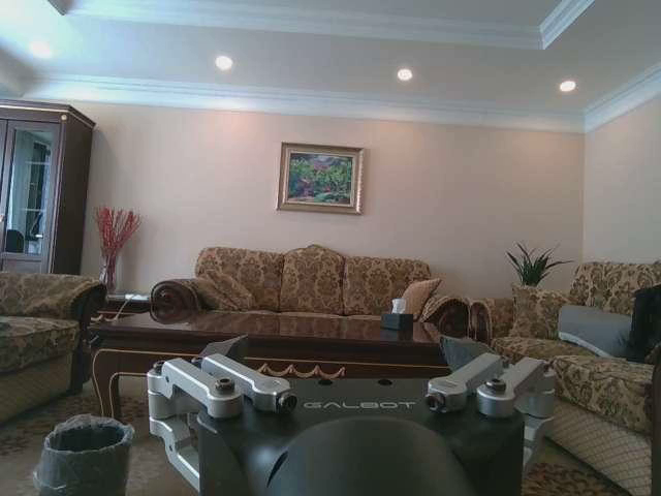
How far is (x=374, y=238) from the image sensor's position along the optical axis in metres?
3.662

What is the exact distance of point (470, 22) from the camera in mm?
2755

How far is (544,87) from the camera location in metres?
3.356

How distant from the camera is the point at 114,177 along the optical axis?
363.1 cm

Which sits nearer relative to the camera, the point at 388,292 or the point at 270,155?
the point at 388,292

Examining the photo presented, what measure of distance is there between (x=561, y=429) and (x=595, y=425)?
191mm

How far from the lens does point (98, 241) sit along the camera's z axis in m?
3.597

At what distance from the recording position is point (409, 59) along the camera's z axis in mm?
3076

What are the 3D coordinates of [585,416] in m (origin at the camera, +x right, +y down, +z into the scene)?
(1.039, 0.663, 1.591)

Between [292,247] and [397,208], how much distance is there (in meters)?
1.013

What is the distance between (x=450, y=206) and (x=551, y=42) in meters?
1.455

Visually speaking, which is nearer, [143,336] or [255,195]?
[143,336]

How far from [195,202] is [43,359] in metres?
2.045

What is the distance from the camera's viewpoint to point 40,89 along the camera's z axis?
364.6 centimetres

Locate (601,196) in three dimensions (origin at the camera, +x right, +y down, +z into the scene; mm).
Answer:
(2420, -473, 3489)

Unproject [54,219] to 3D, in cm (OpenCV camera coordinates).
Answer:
(-216.7, -25.1, 320.5)

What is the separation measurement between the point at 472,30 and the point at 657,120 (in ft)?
5.190

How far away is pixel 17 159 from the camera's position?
128.20 inches

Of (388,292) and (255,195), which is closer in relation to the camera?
(388,292)

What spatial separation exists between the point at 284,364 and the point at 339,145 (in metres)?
2.530

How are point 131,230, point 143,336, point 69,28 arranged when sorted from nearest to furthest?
point 143,336 → point 69,28 → point 131,230

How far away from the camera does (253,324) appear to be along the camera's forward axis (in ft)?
6.115

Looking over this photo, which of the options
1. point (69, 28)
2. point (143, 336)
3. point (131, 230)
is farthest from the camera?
point (131, 230)
